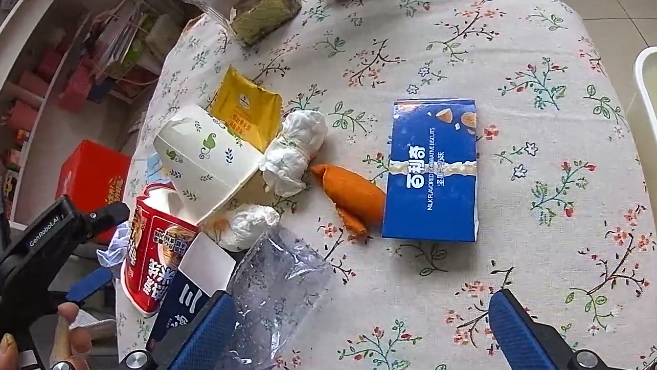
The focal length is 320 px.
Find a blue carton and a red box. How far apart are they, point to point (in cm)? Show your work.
Blue carton: pixel (433, 155), depth ≈ 18.7 cm
Red box: pixel (104, 176), depth ≈ 64.1 cm
Difference in the image plane ≈ 75.1 cm
Depth difference = 64.1 - 18.7 = 45.4 cm
Straight-line distance = √(difference in the image plane² + depth difference²) = √(75.1² + 45.4²) = 87.8 cm
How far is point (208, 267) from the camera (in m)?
0.208
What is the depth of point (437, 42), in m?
0.231
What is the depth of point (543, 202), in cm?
17.5
